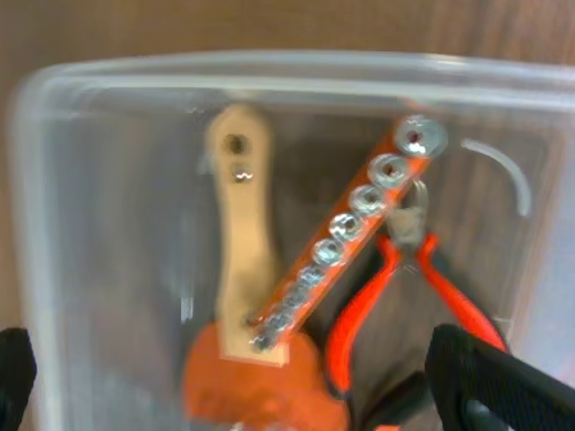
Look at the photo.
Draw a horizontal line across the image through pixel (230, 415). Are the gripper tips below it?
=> no
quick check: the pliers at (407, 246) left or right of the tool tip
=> right
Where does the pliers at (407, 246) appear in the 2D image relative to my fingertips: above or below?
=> above
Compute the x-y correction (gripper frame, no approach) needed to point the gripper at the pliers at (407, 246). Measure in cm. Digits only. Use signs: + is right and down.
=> [7.9, 2.8]
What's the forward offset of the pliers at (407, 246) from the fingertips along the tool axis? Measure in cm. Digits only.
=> 8.8
